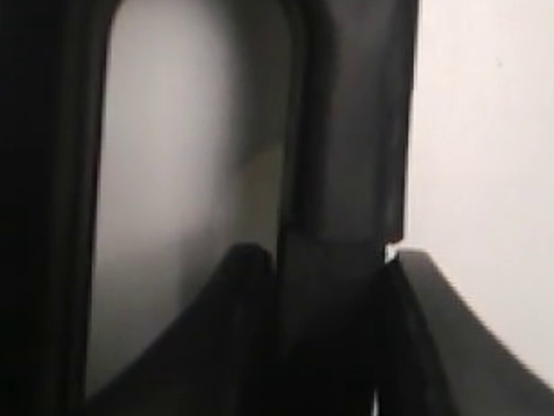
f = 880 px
Not the pixel distance, the real one: how far is the spot at <108, 152> from the spot at <220, 213> in centimeters? Round it.
2 centimetres
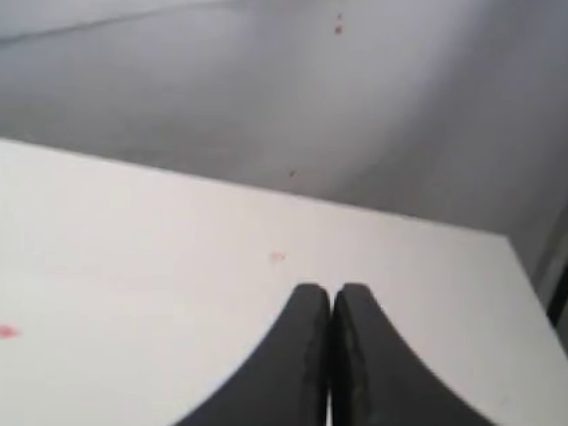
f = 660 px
Not the pixel distance, the real one: how far is the spot at <456, 134> from the spot at <273, 381>?
Options: 140 centimetres | 200 centimetres | 99 centimetres
99 centimetres
